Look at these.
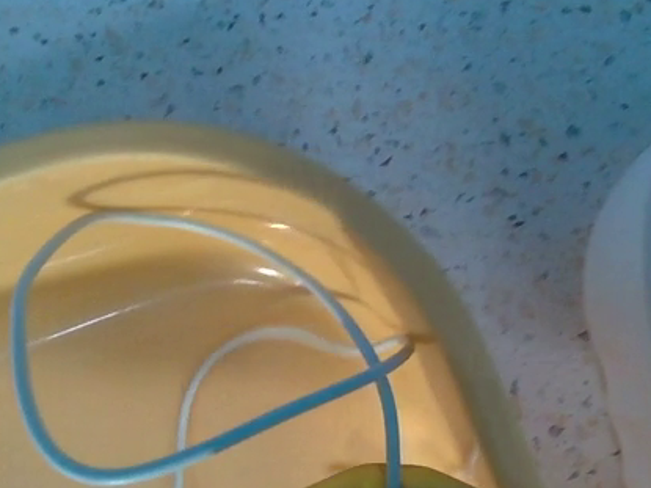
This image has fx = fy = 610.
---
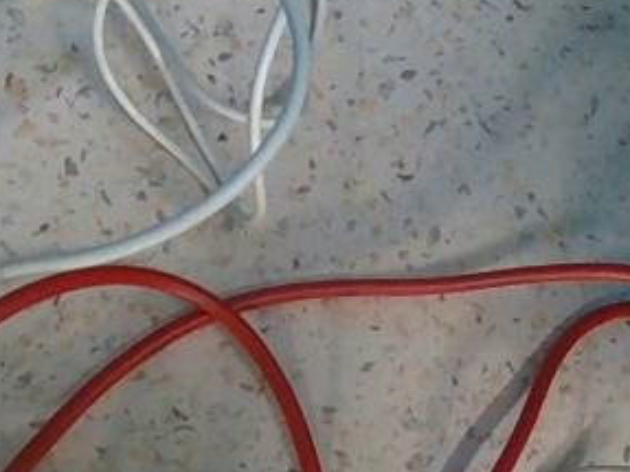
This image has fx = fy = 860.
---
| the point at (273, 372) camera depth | 0.15 meters |
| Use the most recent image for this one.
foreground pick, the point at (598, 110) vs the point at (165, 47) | the point at (165, 47) |
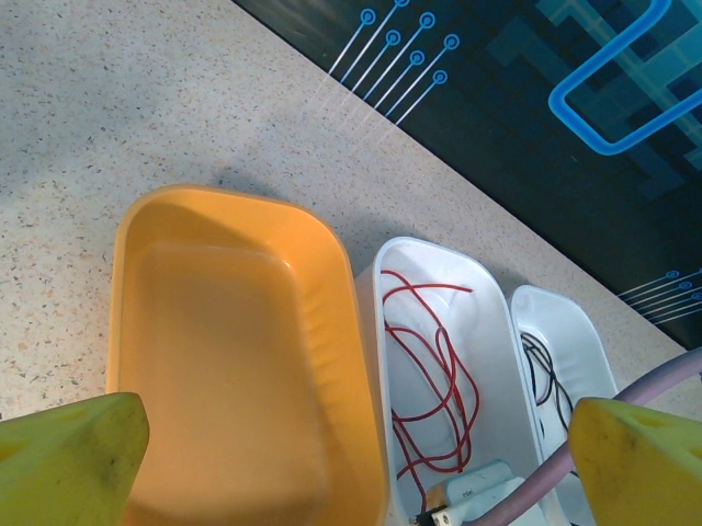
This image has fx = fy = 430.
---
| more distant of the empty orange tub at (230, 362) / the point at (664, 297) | the point at (664, 297) |
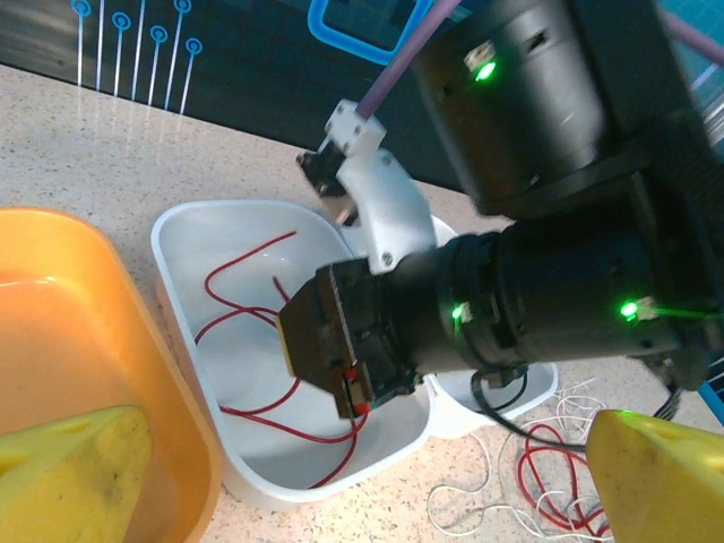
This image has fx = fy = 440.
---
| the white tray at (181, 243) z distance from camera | 0.37 meters |
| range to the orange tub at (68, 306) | 0.32 meters |
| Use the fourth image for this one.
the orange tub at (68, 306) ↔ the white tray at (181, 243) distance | 0.09 meters |
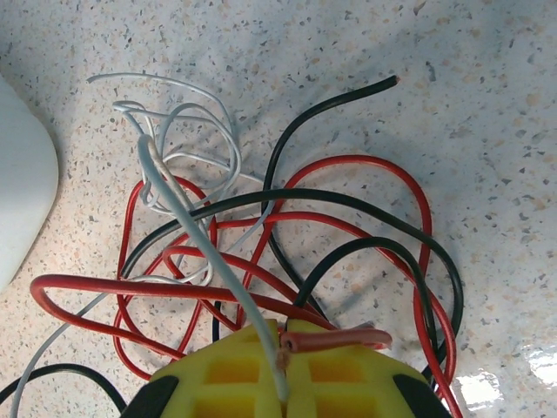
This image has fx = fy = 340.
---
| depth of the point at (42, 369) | 0.22 meters |
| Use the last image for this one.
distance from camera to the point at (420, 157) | 0.13 meters |
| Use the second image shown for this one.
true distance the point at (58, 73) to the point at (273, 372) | 0.06 meters |
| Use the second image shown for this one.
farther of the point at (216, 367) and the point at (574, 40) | the point at (574, 40) |
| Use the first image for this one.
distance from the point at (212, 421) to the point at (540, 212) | 0.09 meters |
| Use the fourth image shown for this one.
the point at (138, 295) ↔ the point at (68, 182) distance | 0.20 meters |
